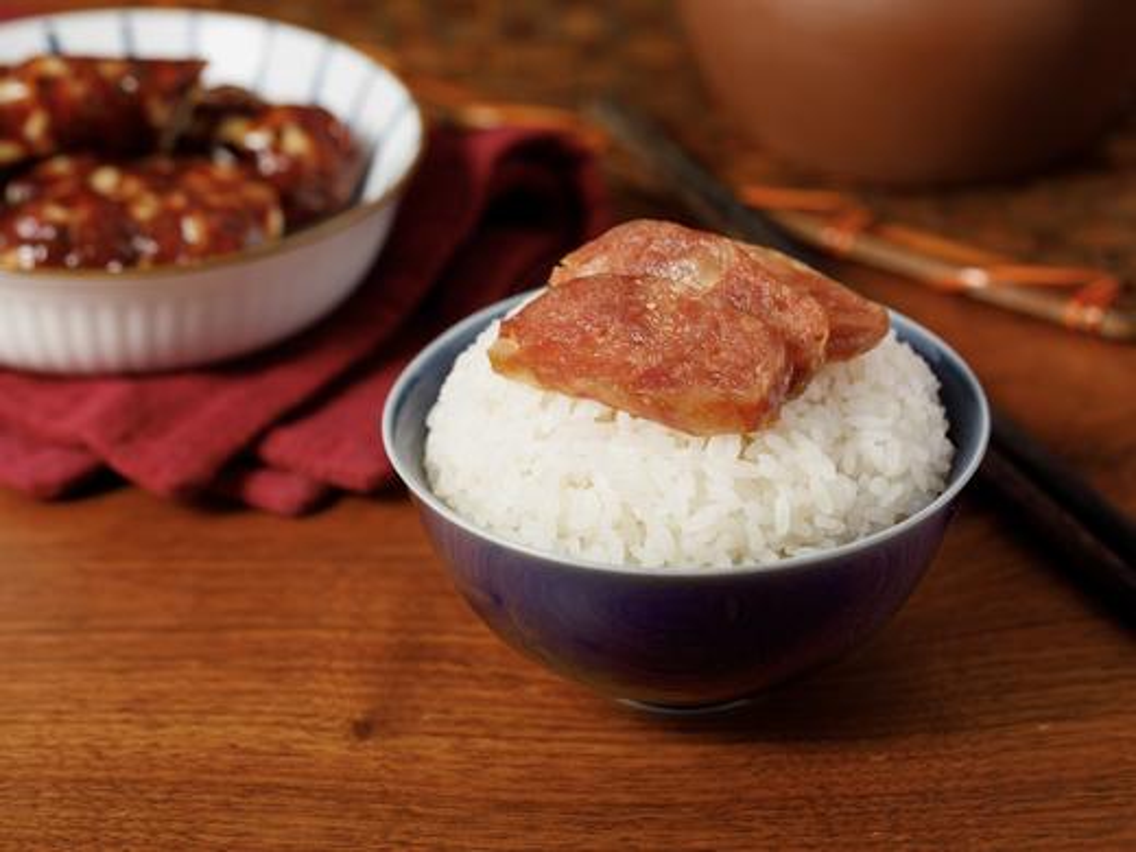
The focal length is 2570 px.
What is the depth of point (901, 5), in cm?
67.9
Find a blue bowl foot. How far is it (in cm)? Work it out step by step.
Pixel: (687, 706)
Edges: (619, 702), (752, 702)
Size in the image = 752 - 619 = 133 px
Actual size ≈ 2.6 cm
Depth = focal length × actual size / size in the image = 2570 × 2.6 / 133 = 50.2 cm
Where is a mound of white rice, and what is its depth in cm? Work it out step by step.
Pixel: (689, 477)
Edges: (427, 472), (951, 455)
Size in the image = √((951 - 427)² + (472 - 455)²) = 524 px
Actual size ≈ 9.7 cm
Depth = focal length × actual size / size in the image = 2570 × 9.7 / 524 = 47.6 cm
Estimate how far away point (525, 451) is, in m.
0.481
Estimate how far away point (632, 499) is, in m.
0.468
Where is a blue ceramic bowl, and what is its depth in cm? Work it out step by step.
Pixel: (680, 604)
Edges: (444, 560), (920, 573)
Size in the image = √((920 - 444)² + (573 - 560)²) = 476 px
Actual size ≈ 8.8 cm
Depth = focal length × actual size / size in the image = 2570 × 8.8 / 476 = 47.5 cm
